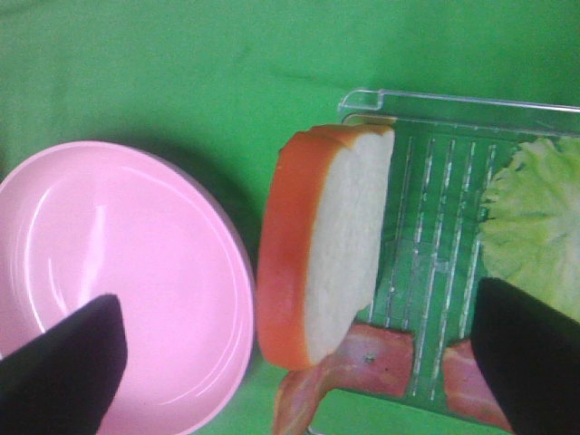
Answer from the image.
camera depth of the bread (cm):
16.8
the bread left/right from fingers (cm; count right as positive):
+1.6
